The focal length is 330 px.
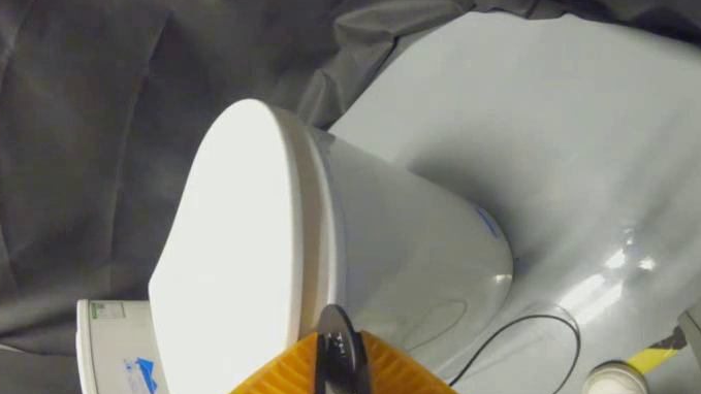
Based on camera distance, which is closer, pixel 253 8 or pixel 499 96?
pixel 499 96

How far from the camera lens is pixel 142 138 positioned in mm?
781

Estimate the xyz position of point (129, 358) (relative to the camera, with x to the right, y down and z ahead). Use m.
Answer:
(-0.363, 0.305, 0.392)

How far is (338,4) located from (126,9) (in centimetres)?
54.1

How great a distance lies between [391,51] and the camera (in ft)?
2.69

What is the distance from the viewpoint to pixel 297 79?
917mm

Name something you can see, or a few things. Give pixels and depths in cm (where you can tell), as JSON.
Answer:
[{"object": "bowl", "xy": [413, 241]}, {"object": "toilet lid", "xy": [232, 262]}, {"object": "floor", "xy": [599, 138], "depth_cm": 40.4}]

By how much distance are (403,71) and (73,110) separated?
86.8 centimetres

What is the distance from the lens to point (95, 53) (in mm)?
553

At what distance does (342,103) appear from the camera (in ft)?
3.17

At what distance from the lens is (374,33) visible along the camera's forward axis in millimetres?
772

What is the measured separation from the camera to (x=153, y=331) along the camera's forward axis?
1.539ft

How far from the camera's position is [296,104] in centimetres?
97.5

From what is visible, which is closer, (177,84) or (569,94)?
(569,94)

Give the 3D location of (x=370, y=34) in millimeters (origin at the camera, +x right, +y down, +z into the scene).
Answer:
(55, -491, 776)

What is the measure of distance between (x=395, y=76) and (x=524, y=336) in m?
0.72

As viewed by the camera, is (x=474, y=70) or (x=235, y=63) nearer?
(x=474, y=70)

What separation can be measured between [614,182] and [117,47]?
3.492 ft
